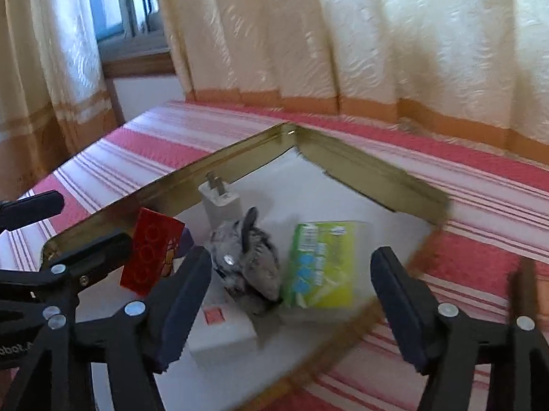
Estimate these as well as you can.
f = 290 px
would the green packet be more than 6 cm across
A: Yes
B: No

B: No

